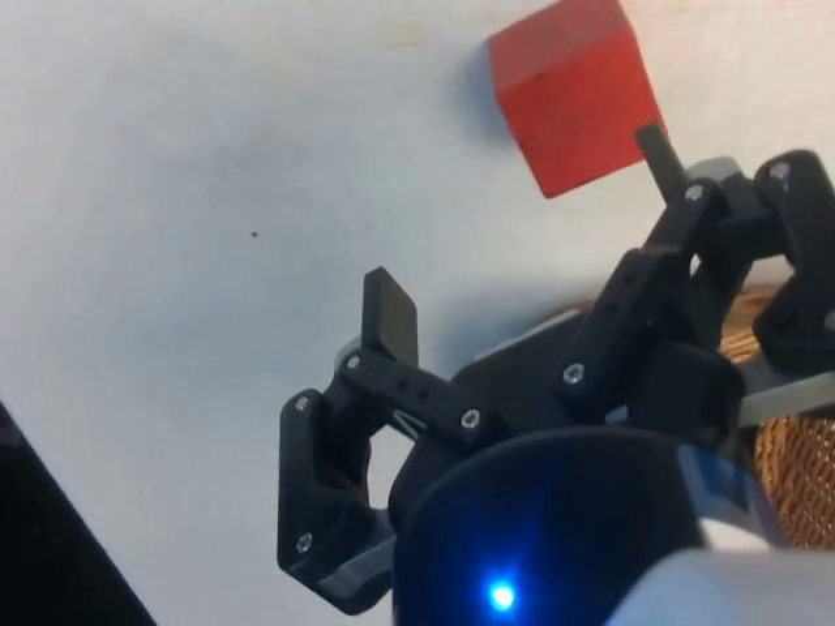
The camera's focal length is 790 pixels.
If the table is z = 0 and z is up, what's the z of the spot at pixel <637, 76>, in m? 0.053
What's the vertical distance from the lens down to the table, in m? 0.310
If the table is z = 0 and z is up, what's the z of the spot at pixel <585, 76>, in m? 0.052
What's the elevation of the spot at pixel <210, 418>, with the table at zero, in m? 0.000
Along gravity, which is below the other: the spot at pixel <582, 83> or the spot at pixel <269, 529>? spot at pixel <269, 529>
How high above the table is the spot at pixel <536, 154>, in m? 0.051
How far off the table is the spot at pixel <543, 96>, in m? 0.052
